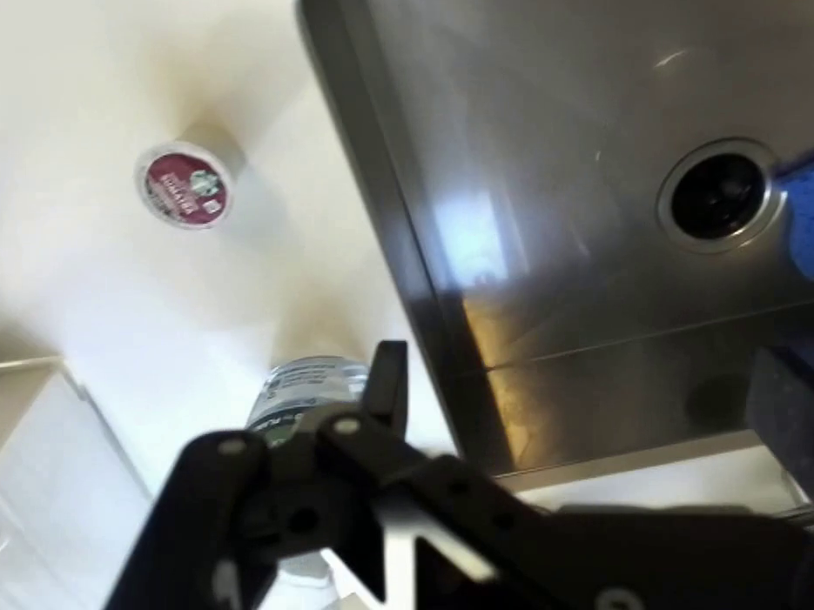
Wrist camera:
Q: Tell me how far into the scene the maroon Sumatra lid sits, measured from the camera. No need to be exact.
A: 316 millimeters
Q: How wide is the maroon Sumatra lid from the gripper's point of view? No need to be exact.
A: 45 millimeters
